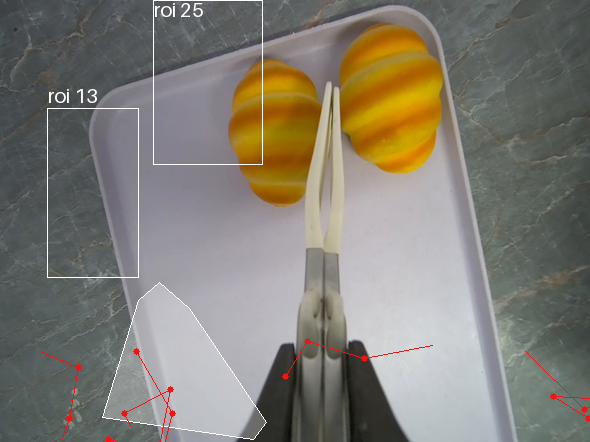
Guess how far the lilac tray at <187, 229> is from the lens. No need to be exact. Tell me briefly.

About 210 mm from the camera.

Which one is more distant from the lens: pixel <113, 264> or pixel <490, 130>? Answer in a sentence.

I think pixel <113, 264>.

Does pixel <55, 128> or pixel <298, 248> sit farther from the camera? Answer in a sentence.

I'd go with pixel <55, 128>.

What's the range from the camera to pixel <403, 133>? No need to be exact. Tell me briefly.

Estimated at 145 mm.

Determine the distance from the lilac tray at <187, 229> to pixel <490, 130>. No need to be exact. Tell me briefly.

Approximately 244 mm.

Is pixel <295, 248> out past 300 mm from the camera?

No

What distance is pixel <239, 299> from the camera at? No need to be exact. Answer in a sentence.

Its depth is about 208 mm.

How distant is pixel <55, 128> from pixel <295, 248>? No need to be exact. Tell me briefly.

About 227 mm.

